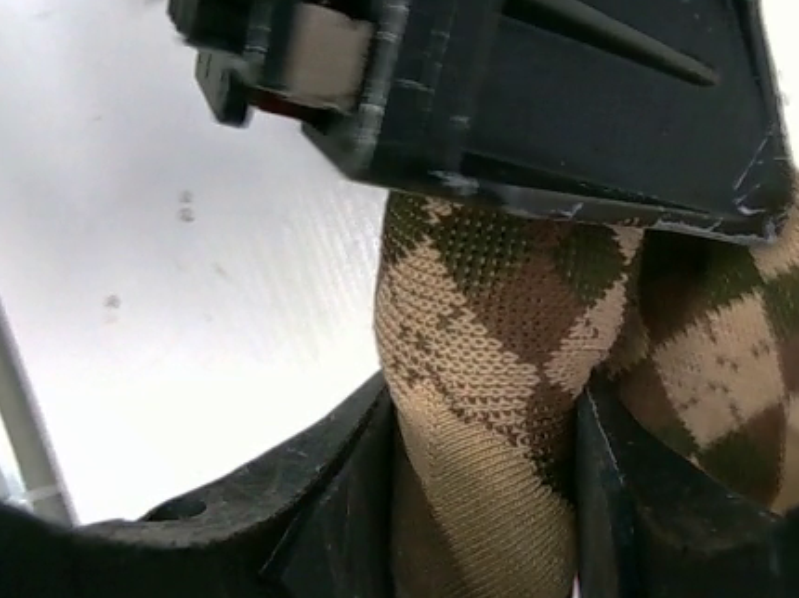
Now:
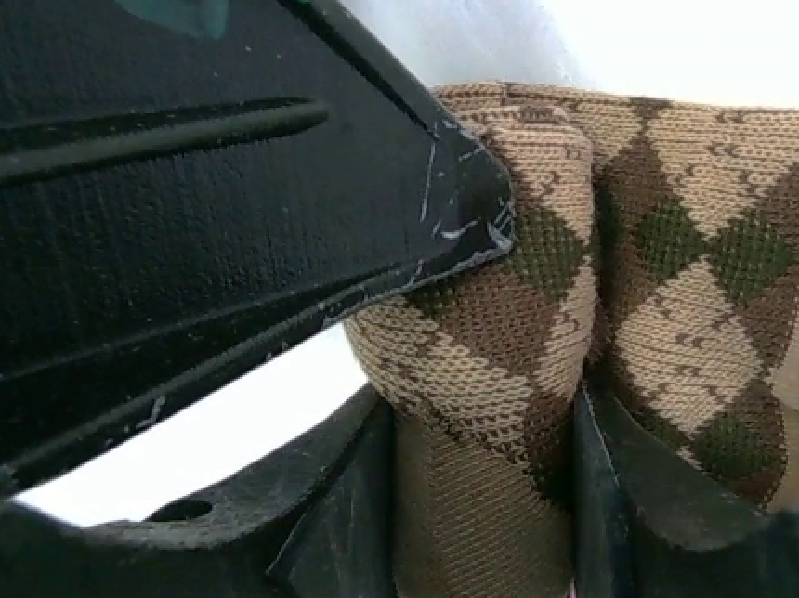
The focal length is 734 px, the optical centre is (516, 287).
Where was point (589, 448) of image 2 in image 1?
on the gripper
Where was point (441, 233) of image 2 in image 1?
moved
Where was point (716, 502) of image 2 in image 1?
on the gripper
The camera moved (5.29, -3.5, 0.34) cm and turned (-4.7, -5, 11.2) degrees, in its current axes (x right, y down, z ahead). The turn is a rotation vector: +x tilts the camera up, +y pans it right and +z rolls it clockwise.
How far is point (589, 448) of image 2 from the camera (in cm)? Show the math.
Same point in image 1: it moves with the camera, so can't triangulate
Estimated depth ≈ 10.1 cm
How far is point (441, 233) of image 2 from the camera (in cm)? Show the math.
Same point in image 1: it moved, so can't triangulate
Estimated depth ≈ 9.6 cm
